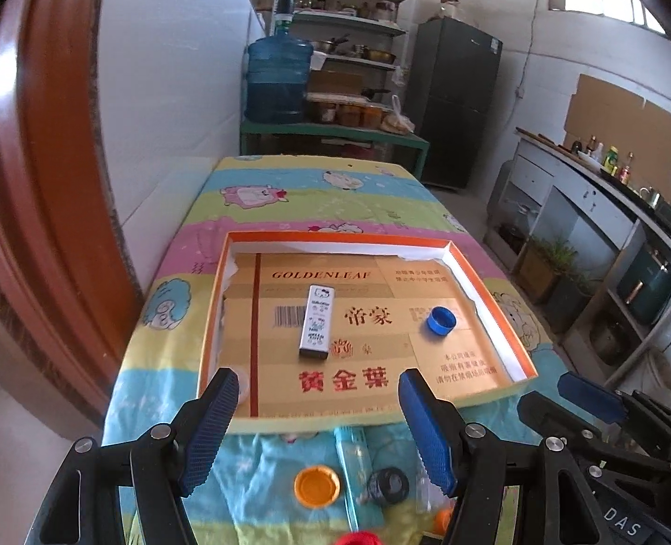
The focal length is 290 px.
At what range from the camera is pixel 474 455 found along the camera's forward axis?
0.061 meters

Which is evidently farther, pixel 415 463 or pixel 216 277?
pixel 216 277

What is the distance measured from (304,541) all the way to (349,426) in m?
0.093

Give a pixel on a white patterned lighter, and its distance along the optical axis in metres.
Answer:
[317,320], 0.258 metres

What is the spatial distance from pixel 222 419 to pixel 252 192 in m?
0.469

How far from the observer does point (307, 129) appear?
42.59 inches

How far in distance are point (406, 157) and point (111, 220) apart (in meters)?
2.380

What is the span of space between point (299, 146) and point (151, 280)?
68.00 inches

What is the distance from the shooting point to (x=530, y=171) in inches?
47.83

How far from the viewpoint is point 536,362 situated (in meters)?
0.275

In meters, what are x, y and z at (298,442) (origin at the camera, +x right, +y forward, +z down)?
(-0.025, 0.182, 0.122)

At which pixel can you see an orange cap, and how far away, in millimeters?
[317, 485], 157 millimeters

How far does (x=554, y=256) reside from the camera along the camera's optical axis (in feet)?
3.782

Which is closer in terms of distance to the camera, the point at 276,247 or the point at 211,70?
the point at 276,247

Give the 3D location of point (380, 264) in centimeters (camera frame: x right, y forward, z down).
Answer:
(5.7, 36.9, -1.1)

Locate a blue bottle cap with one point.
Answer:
(441, 320)

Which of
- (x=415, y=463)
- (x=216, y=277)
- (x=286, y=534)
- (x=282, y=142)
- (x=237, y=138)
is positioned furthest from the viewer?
(x=282, y=142)

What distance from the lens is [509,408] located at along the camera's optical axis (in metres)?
0.224

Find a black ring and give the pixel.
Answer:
(388, 485)

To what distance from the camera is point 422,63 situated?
173.6 cm

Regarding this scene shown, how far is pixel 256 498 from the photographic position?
0.144 m

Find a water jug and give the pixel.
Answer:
[279, 78]

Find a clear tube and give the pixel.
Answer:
(354, 462)
